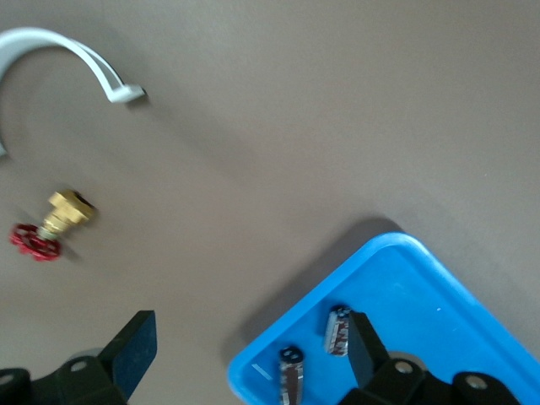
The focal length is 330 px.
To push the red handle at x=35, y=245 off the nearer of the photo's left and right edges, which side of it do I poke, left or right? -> Right.
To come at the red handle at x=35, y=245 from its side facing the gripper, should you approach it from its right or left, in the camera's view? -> Right.
